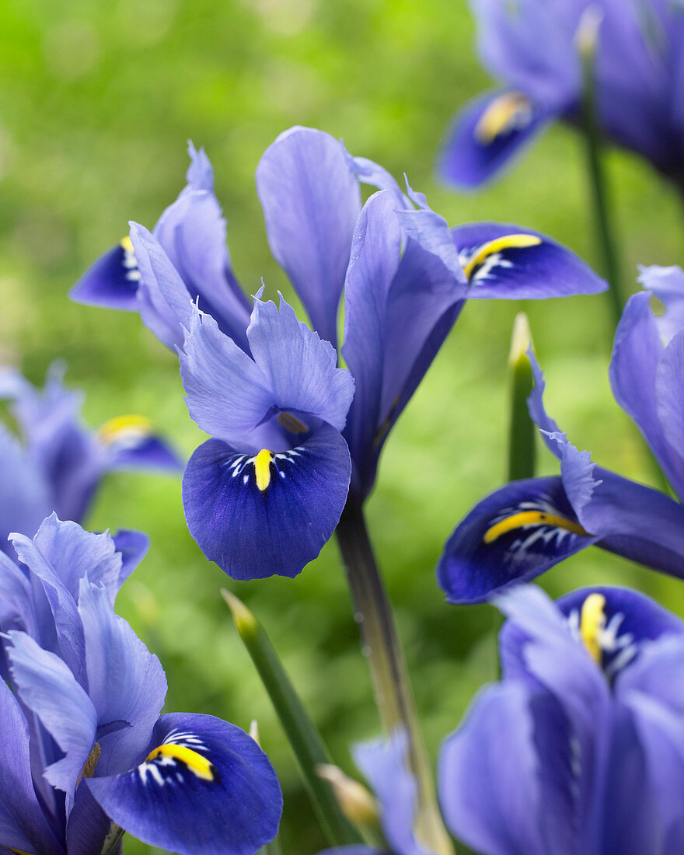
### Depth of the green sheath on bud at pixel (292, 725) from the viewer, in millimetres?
236 mm

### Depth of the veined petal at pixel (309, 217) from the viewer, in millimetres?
247 mm

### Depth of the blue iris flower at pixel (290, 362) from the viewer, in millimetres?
218 mm

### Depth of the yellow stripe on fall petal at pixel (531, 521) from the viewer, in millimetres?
232 mm

